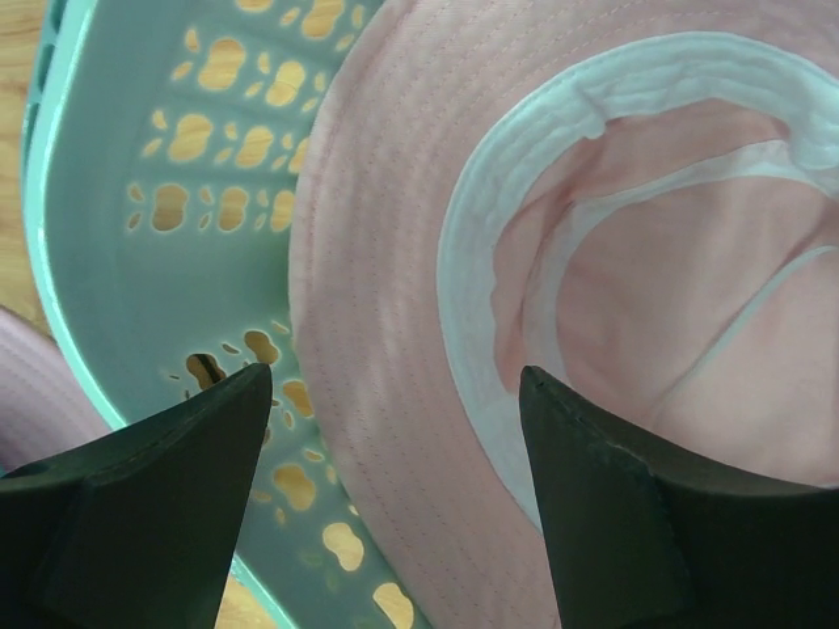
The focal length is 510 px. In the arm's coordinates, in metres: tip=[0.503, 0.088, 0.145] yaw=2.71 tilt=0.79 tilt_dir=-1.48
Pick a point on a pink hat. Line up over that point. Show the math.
Pink hat: pixel (578, 189)
Going straight down, the gripper lands at: (455, 341)
Gap right in the image ≈ 0.032 m
Gap up in the image ≈ 0.058 m
Image right, in the arm's axes = (cos(yaw), sin(yaw)) = (cos(2.71), sin(2.71)) = (-0.908, 0.418)
Image up, in the arm's axes = (-sin(yaw), cos(yaw)) = (-0.418, -0.908)
Move = gap right * image right + gap up * image up = 0.032 * (-0.908, 0.418) + 0.058 * (-0.418, -0.908) = (-0.053, -0.039) m
Goal = tip + move = (0.503, 0.088) + (-0.053, -0.039) = (0.450, 0.049) m
Length of the move = sqrt((-0.053)^2 + (-0.039)^2) = 0.066 m
Already lined up (within 0.02 m)? 0.066 >= 0.02, so no
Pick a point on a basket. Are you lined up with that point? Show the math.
Basket: pixel (173, 108)
Going straight down, the gripper lands at: (455, 341)
Gap right in the image ≈ -0.045 m
Gap up in the image ≈ 0.073 m
Image right, in the arm's axes = (cos(yaw), sin(yaw)) = (cos(2.71), sin(2.71)) = (-0.908, 0.418)
Image up, in the arm's axes = (-sin(yaw), cos(yaw)) = (-0.418, -0.908)
Move = gap right * image right + gap up * image up = -0.045 * (-0.908, 0.418) + 0.073 * (-0.418, -0.908) = (0.010, -0.085) m
Goal = tip + move = (0.503, 0.088) + (0.010, -0.085) = (0.513, 0.003) m
Length of the move = sqrt(0.010^2 + (-0.085)^2) = 0.086 m
Lined up (within 0.02 m)? 0.086 >= 0.02, so no
